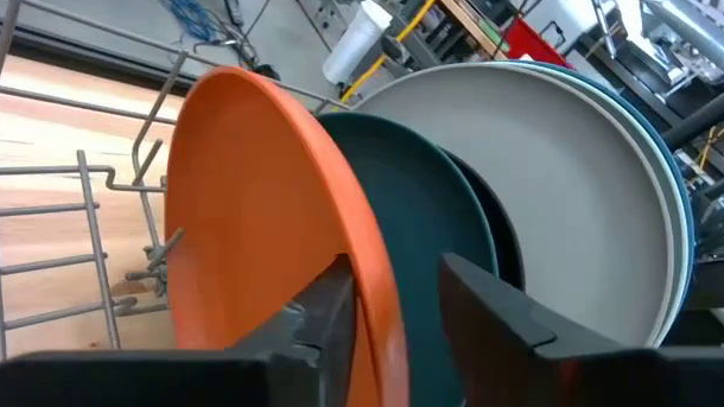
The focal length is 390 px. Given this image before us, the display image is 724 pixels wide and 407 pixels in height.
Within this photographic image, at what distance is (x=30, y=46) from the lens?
305mm

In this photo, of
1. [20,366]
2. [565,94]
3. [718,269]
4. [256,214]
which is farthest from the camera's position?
[718,269]

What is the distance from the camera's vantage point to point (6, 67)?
28.1cm

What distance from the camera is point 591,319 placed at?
22.7 cm

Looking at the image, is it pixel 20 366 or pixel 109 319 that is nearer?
pixel 20 366

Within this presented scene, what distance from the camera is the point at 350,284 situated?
0.284ft

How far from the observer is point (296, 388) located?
0.153ft

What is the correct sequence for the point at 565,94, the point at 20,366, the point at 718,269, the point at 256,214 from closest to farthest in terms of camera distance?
the point at 20,366 → the point at 256,214 → the point at 565,94 → the point at 718,269

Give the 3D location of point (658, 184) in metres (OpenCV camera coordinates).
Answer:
(0.165, -0.011, 0.213)

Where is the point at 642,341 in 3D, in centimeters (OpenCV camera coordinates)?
(16.0, 7.9, 21.8)

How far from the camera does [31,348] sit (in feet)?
0.635

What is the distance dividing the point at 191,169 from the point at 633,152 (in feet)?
0.811

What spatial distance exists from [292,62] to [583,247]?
8.267 ft

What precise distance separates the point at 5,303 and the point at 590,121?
13.40 inches

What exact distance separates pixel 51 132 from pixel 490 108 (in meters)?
0.310

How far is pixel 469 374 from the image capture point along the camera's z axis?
82mm

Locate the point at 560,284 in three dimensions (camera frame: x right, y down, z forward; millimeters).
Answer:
(121, 49, 233)

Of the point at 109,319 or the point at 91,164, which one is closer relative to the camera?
the point at 109,319

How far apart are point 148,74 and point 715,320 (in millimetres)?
1080

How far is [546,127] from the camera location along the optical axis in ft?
0.795

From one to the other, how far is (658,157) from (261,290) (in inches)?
8.88

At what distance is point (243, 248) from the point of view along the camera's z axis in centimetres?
19.4

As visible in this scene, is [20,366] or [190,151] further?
[190,151]
